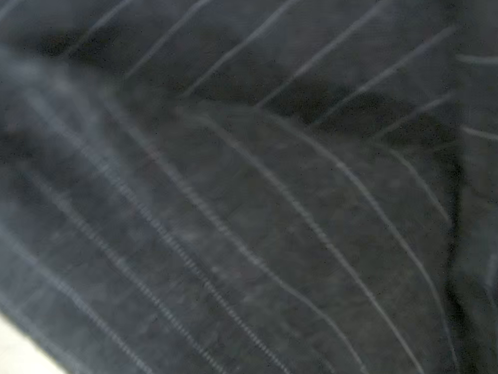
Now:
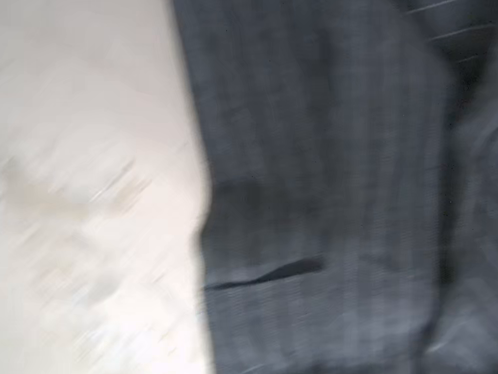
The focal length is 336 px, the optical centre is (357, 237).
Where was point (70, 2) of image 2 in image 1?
out of view
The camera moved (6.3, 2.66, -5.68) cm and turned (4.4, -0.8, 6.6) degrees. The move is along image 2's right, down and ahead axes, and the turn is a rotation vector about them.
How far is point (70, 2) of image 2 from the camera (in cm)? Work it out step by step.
Same point in image 1: out of view, so can't triangulate
Depth by eye ~ 15.1 cm
